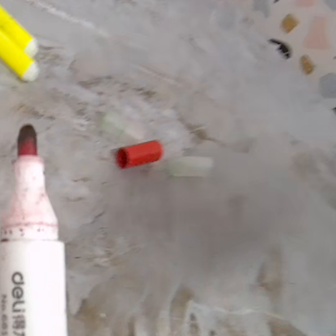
What's the depth of the point at 85,188 in this frame, in m?
Answer: Roughly 0.30 metres.
The red cap at 138,154 is how far from the camera, in m?
Answer: The red cap at 138,154 sits about 0.34 metres away.
What is the distance between the red cap at 138,154 and the pale cap at 188,166, measured point to point, in m?
Answer: My estimate is 0.05 metres.
Checking: how far is the pale cap at 188,166 from my camera right now, in m?
Answer: Close to 0.37 metres.
